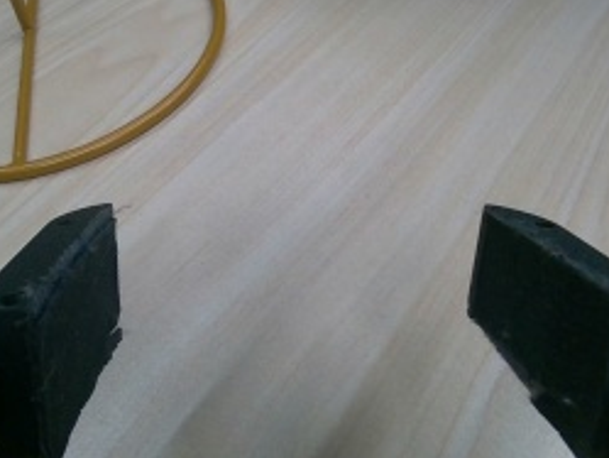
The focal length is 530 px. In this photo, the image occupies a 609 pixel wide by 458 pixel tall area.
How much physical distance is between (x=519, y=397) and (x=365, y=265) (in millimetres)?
51

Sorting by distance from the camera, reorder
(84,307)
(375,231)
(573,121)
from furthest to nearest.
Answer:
(573,121) → (375,231) → (84,307)

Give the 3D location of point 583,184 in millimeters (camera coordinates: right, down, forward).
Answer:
(88, -14, 178)

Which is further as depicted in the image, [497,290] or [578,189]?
[578,189]

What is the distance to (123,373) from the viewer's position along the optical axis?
136 mm

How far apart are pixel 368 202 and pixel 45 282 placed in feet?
0.379

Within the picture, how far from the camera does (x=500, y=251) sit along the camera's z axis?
95 mm

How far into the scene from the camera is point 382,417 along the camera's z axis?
5.31 inches

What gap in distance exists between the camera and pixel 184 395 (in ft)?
0.440

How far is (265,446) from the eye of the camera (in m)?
0.129

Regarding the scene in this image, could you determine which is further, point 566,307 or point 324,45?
point 324,45

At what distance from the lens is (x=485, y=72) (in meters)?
0.205

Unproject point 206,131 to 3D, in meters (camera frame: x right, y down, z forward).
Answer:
(-0.035, -0.034, 0.183)

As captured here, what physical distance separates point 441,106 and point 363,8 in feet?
0.205

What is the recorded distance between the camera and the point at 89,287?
8.2cm

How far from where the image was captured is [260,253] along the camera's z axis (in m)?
0.157

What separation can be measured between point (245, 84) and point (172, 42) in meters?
0.039

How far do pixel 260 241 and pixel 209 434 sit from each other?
2.22 inches

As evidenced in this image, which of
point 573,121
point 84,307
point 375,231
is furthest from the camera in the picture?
point 573,121

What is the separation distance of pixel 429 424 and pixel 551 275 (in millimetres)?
66

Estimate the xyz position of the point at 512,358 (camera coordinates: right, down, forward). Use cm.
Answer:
(3.4, 2.2, 9.3)

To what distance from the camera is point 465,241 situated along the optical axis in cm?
16.4

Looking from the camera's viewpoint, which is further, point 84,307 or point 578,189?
point 578,189
